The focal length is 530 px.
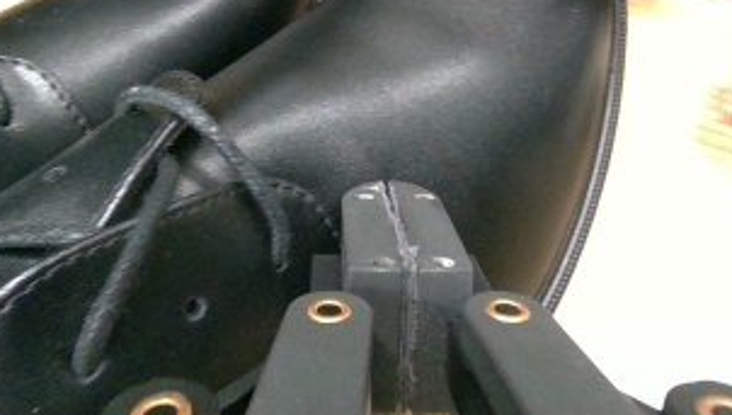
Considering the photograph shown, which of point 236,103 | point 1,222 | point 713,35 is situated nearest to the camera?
point 1,222

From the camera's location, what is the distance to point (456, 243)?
86 millimetres

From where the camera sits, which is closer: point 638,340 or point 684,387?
point 684,387

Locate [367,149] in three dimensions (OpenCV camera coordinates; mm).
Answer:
(0, -11, 101)

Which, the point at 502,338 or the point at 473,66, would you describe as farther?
the point at 473,66

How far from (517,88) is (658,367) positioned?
84 millimetres

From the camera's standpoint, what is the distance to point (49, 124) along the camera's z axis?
0.452 feet

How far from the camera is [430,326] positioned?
0.08 m

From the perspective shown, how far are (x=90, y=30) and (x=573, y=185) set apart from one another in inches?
5.64

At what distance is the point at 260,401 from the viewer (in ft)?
0.18

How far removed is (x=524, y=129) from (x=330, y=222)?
0.05 m

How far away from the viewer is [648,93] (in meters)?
0.17

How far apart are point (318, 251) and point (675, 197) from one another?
0.374 ft

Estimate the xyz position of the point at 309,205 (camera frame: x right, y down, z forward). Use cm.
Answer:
(-1.0, 0.0, 9.5)

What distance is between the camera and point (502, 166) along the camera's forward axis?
115 mm

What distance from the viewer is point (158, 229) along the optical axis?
0.10 metres

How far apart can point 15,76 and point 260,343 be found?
101 millimetres

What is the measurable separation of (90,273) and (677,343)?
0.14m

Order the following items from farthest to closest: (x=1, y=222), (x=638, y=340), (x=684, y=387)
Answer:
(x=638, y=340) > (x=1, y=222) > (x=684, y=387)

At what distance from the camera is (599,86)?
0.14m

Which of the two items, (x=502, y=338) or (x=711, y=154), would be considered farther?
(x=711, y=154)

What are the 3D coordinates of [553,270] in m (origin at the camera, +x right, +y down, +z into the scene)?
(0.048, 0.016, 0.138)

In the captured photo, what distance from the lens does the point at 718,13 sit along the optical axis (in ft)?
0.57
